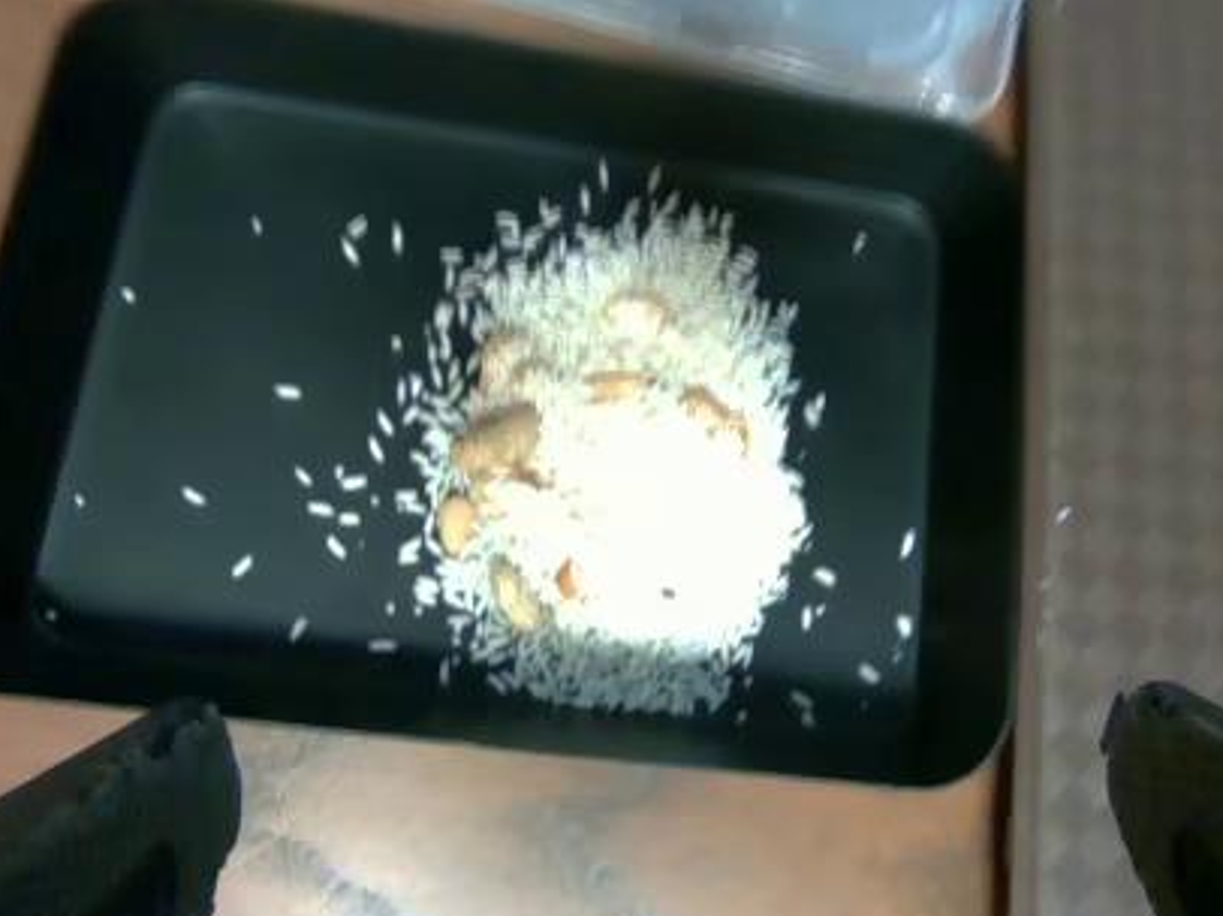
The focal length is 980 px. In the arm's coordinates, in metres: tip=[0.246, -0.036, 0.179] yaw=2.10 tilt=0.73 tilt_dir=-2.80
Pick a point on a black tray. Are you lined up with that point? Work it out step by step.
Black tray: pixel (239, 109)
Going straight down, the gripper lands at: (550, 683)
Offset right in the image ≈ -0.102 m
Offset up in the image ≈ 0.167 m
Image right, in the arm's axes = (cos(yaw), sin(yaw)) = (cos(2.10), sin(2.10)) = (-0.505, 0.863)
Image up, in the arm's axes = (-sin(yaw), cos(yaw)) = (-0.863, -0.505)
Move = offset right × image right + offset up × image up = -0.102 × (-0.505, 0.863) + 0.167 × (-0.863, -0.505) = (-0.093, -0.172) m
Goal = tip + move = (0.246, -0.036) + (-0.093, -0.172) = (0.153, -0.208) m
Distance to move = √((-0.093)² + (-0.172)²) = 0.196 m
Lined up (within 0.02 m)? 0.196 ≥ 0.02, so no
